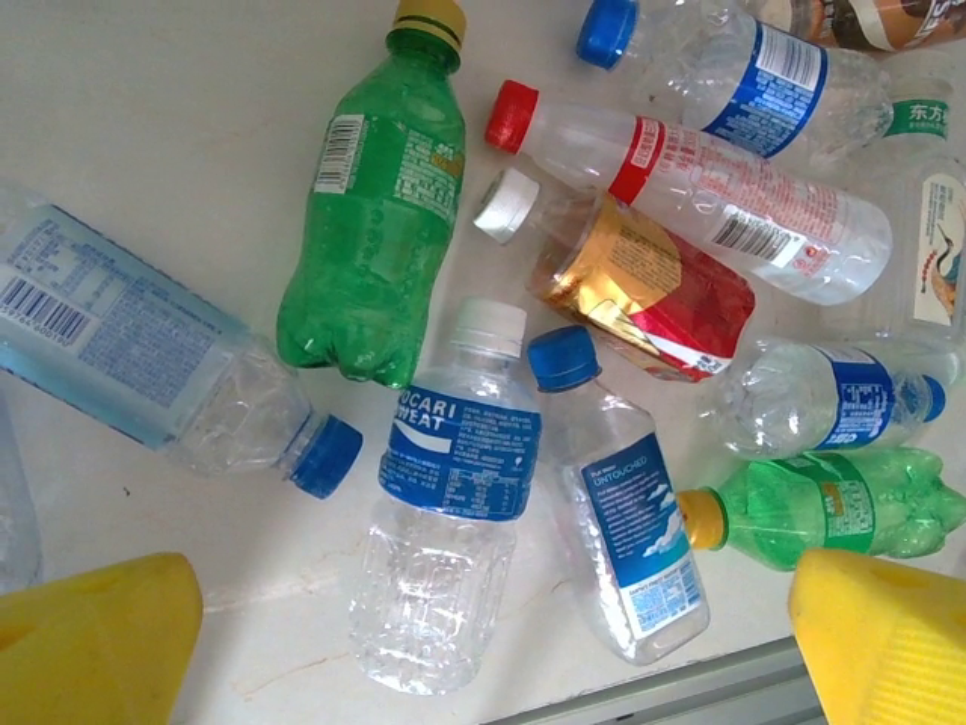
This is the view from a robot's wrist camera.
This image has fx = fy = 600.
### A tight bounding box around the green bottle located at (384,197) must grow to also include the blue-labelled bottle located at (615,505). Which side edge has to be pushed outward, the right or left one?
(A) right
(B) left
A

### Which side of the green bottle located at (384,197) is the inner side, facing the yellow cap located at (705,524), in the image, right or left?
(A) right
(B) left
A

